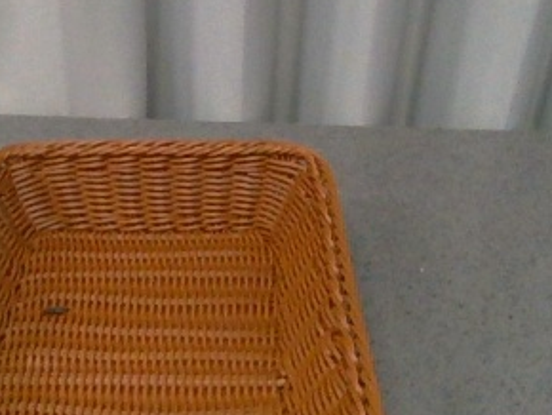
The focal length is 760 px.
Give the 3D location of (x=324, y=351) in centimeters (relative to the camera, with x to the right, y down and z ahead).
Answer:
(2.5, 7.5, 41.5)

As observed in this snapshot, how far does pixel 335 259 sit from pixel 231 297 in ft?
0.284

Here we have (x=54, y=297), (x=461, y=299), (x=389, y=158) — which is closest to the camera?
(x=54, y=297)

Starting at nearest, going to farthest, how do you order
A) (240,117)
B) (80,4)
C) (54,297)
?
(54,297), (80,4), (240,117)

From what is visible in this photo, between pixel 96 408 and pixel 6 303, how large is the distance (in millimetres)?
104

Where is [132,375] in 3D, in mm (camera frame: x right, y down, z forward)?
(-83, 96, 437)

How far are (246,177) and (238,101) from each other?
0.187 m

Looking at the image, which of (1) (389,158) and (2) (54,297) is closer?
(2) (54,297)

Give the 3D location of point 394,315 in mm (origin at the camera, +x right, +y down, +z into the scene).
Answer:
(76, 69, 510)

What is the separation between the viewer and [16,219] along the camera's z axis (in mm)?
516

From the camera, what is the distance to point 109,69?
2.202 feet

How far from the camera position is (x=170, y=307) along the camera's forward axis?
19.12 inches

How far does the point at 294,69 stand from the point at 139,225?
26.0cm

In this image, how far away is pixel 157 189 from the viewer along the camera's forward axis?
53.6 cm

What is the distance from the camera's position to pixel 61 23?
0.633 m

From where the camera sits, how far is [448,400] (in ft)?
1.496

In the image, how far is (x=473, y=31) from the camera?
2.251 feet

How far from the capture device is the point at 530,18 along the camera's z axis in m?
0.663

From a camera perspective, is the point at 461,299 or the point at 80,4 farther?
the point at 80,4

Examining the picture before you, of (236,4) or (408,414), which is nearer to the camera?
(408,414)

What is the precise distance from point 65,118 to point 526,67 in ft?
1.393

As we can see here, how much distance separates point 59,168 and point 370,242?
9.11 inches

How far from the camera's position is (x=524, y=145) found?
70.6cm
